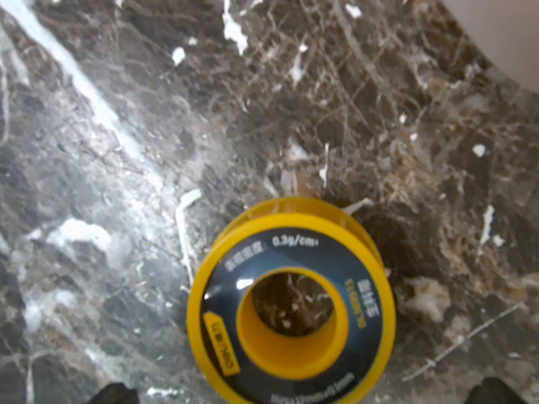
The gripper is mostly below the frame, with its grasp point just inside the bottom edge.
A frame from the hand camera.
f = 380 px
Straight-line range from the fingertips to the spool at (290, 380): 6 millimeters.
